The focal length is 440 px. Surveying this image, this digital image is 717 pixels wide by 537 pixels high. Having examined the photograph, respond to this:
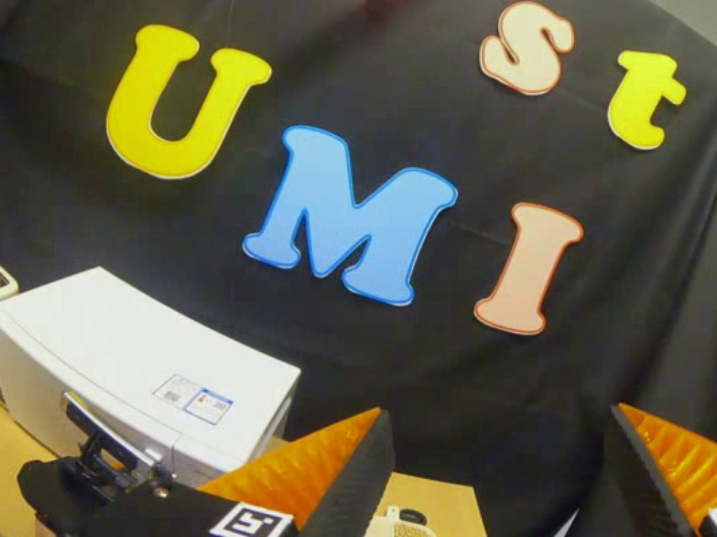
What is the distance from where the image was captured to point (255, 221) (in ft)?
2.65

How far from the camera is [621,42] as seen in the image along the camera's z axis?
745 millimetres

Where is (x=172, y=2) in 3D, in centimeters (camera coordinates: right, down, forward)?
(-48.4, -62.7, 73.0)

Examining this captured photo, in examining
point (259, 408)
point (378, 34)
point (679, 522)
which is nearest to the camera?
point (679, 522)

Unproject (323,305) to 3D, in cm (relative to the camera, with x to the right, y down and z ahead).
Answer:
(-6.9, 8.0, 82.8)

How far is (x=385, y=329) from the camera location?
0.83 m

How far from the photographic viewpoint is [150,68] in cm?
75.5

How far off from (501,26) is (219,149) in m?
0.64

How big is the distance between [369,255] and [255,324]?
0.901 ft

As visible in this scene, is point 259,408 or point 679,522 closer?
point 679,522

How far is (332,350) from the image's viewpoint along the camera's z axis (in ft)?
2.75

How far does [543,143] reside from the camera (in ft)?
2.56

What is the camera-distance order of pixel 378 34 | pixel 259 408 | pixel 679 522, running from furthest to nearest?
1. pixel 378 34
2. pixel 259 408
3. pixel 679 522

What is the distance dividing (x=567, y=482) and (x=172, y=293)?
1019 mm

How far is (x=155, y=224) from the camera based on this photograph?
814 mm

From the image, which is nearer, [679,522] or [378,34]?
[679,522]

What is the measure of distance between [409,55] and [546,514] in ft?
4.18

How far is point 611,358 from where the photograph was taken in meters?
0.82

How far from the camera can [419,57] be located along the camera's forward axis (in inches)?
29.80

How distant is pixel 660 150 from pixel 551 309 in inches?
20.02

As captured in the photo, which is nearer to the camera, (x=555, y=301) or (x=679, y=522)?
(x=679, y=522)

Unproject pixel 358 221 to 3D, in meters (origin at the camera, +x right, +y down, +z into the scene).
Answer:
(-0.001, -0.097, 0.803)

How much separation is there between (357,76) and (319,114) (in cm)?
11.1
